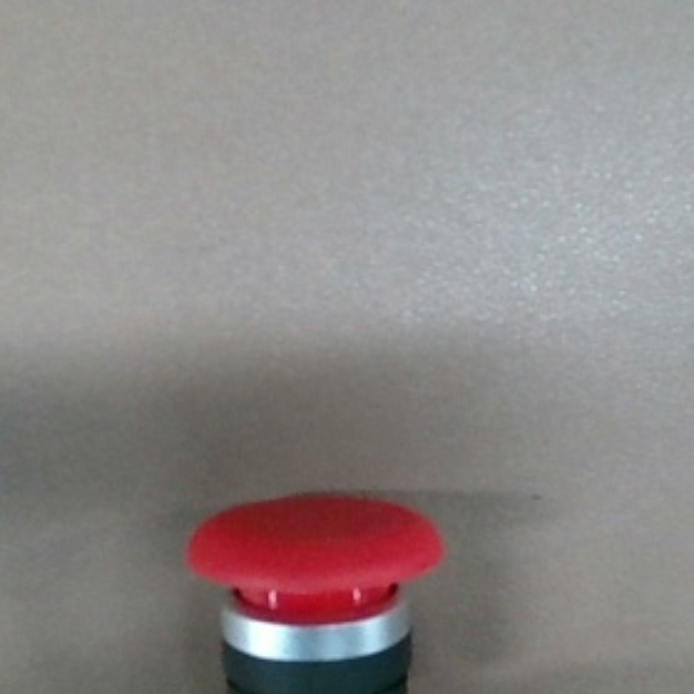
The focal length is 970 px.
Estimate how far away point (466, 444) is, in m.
0.163
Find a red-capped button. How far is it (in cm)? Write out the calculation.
Pixel: (314, 555)
Edge pixels: (187, 558), (439, 558)
Span in pixels = 439 - 187 = 252 px
Physical span ~ 3.7 cm
Depth = focal length * physical span / span in pixels = 970 * 3.7 / 252 = 14.2 cm
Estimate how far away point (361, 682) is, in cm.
14.1
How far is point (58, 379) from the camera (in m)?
0.162
